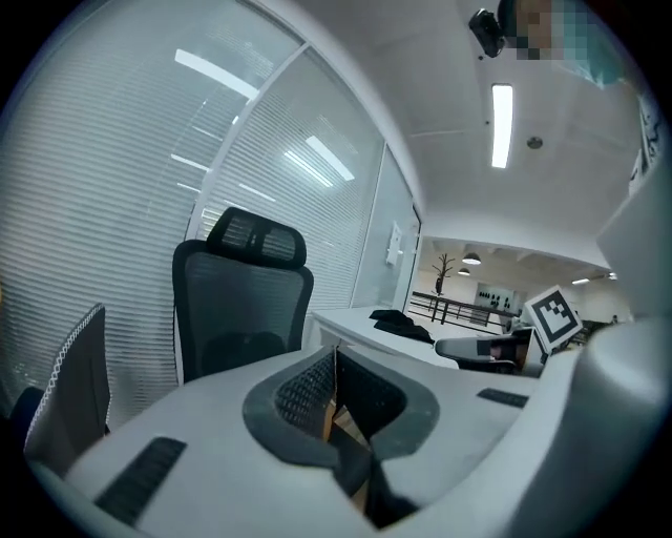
Okay, the spot at pixel (229, 234) versus the spot at pixel (336, 295): which one's closer to the camera?

spot at pixel (229, 234)

camera to the spot at pixel (328, 220) distance pls
I need it in mm. Number only.

926

what is distance between the spot at pixel (229, 234) and the spot at pixel (446, 306)
I need it in mm. Number only.

3174

